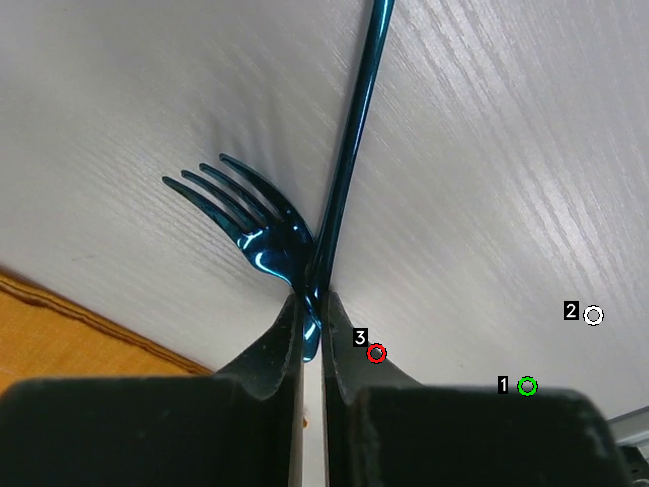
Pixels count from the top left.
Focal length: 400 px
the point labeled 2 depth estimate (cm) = 17
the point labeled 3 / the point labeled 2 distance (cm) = 13
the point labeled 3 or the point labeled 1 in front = point labeled 3
